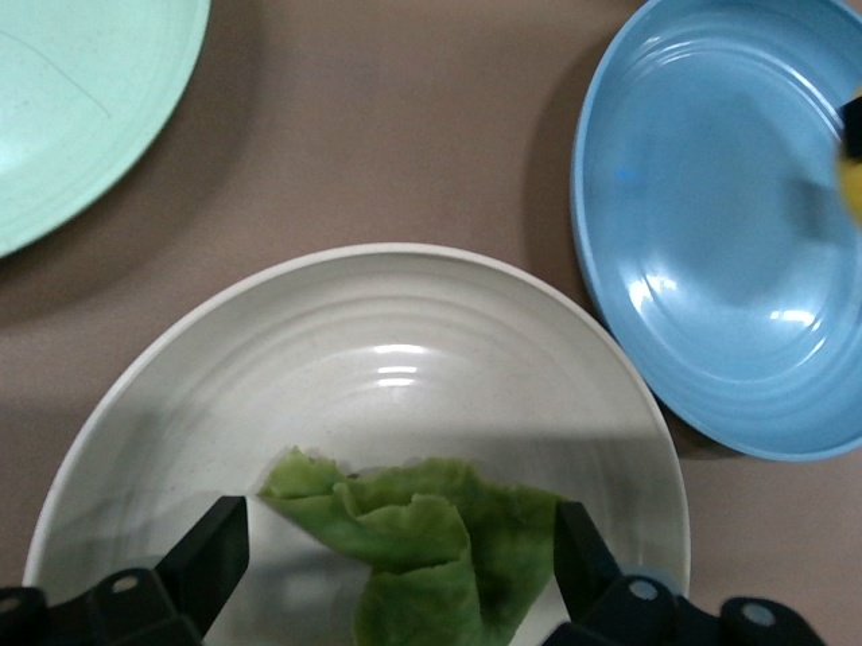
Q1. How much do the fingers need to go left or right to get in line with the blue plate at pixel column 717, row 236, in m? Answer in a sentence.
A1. I need to move sideways to line up with the blue plate at pixel column 717, row 236, and the move is 0.131 m to the right.

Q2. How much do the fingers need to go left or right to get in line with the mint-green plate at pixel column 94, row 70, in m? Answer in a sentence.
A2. I need to move sideways to line up with the mint-green plate at pixel column 94, row 70, and the move is 0.091 m to the left.

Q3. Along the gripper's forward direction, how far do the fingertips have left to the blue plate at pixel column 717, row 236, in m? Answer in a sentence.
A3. The along-axis distance from the fingertips to the blue plate at pixel column 717, row 236 works out to 0.068 m.

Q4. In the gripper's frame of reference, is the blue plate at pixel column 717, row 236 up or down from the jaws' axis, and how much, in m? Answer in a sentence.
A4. The up/down move of the end effector in its own frame that lines it up with the blue plate at pixel column 717, row 236 is 0.097 m up.

